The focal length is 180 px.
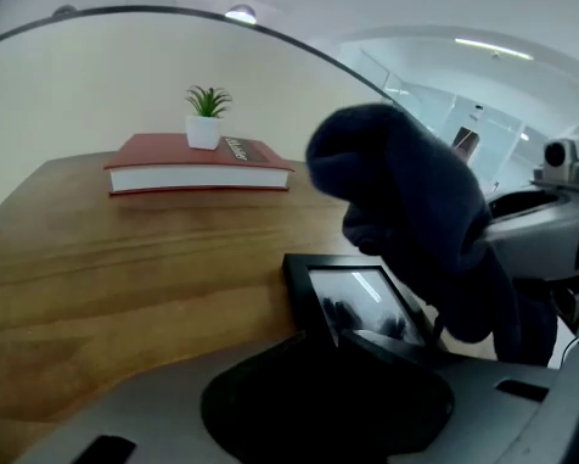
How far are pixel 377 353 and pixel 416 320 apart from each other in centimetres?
9.5

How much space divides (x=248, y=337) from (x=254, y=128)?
400mm

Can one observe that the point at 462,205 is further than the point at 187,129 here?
No

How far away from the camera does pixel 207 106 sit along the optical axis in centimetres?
23.1

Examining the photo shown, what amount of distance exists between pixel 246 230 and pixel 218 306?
88 mm

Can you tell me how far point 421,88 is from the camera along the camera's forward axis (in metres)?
2.298

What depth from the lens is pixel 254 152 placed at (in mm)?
297

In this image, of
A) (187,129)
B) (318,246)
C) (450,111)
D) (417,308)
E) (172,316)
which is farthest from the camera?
(450,111)

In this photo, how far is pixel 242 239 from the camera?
17.6cm

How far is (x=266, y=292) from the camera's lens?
13.3 centimetres

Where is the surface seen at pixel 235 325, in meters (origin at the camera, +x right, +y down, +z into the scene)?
(-0.036, 0.059, 0.108)

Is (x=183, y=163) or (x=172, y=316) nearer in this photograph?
(x=172, y=316)

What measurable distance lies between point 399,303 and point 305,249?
0.105 m

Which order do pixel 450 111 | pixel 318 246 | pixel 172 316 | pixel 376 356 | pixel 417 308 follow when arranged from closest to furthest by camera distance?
pixel 376 356 < pixel 172 316 < pixel 417 308 < pixel 318 246 < pixel 450 111

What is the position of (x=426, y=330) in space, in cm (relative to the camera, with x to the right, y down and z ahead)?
(11.2, 8.3, 11.4)

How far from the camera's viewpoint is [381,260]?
0.575 ft

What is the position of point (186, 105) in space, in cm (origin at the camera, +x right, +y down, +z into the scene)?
(-19.8, -23.5, 29.3)

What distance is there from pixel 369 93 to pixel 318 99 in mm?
164

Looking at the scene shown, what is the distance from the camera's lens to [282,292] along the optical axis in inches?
5.37

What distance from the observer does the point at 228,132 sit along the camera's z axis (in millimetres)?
357

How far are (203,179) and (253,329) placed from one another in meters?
0.198

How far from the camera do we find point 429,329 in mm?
115

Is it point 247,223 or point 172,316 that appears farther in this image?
point 247,223
